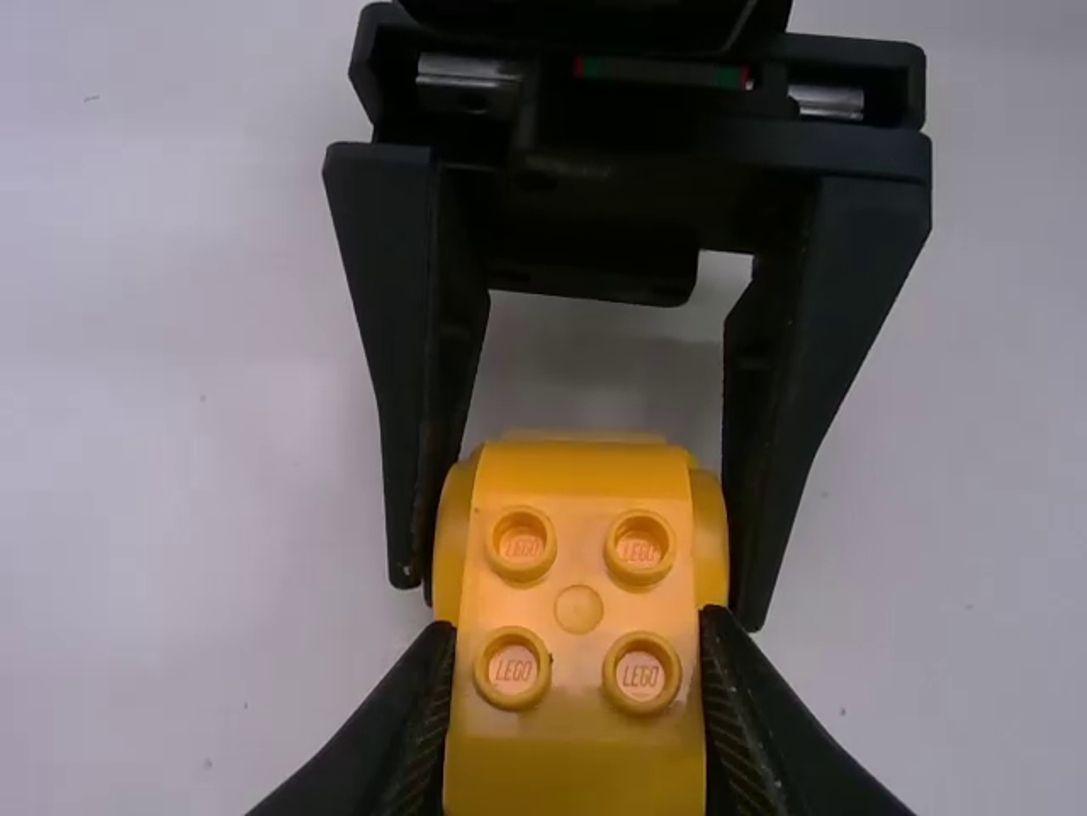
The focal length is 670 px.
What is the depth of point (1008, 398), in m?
0.175
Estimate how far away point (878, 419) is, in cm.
17.2
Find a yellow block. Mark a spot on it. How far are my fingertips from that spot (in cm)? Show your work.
Where the fingertips would meet: at (561, 655), depth ≈ 9.5 cm
Yellow block: at (583, 548), depth ≈ 9.3 cm
Forward = object depth - fingertip depth = 9.3 - 9.5 = -0.2 cm
Right of the fingertips ≈ 0.3 cm
Down from the fingertips ≈ -1.6 cm
Distance = √(forward² + right² + down²) = √((-0.2)² + 0.3² + (-1.6)²) = 1.6 cm
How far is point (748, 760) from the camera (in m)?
0.061
